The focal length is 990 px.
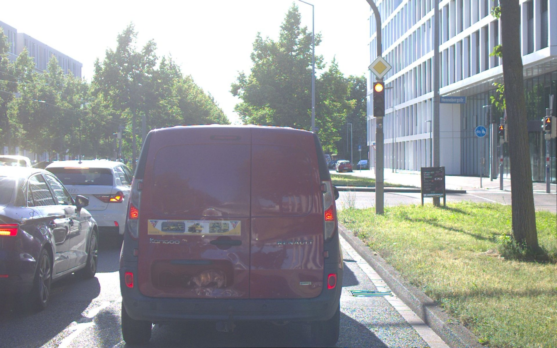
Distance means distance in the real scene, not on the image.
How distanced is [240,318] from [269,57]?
61147 millimetres

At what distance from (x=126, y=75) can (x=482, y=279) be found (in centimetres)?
5776

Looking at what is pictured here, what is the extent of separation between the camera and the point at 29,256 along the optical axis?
918cm

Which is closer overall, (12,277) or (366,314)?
(12,277)

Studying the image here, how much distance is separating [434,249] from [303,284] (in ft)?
24.5

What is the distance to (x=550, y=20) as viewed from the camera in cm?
5180

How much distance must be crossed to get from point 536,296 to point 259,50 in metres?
60.5

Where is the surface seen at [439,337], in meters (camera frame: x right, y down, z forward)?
(1.44, 1.47, 8.79)

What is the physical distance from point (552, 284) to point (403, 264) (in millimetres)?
2256

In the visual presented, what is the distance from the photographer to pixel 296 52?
6768cm

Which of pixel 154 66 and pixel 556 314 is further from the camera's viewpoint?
pixel 154 66

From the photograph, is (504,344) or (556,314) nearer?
(504,344)

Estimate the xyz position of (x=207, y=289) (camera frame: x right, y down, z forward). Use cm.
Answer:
(-52, 89, 745)

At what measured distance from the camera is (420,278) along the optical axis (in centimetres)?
1140

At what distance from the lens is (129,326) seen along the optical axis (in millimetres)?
7802

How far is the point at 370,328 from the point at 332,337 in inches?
57.5

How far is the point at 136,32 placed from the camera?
227 feet

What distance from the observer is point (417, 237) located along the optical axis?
17011 mm

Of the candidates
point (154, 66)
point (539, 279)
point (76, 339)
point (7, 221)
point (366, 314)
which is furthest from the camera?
point (154, 66)

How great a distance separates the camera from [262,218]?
7470 mm

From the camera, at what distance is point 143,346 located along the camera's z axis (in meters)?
7.87

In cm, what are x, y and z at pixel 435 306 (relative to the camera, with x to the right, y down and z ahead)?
(156, 132, 973)

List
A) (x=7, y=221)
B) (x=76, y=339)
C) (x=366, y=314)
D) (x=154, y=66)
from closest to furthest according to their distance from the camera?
(x=76, y=339) → (x=7, y=221) → (x=366, y=314) → (x=154, y=66)
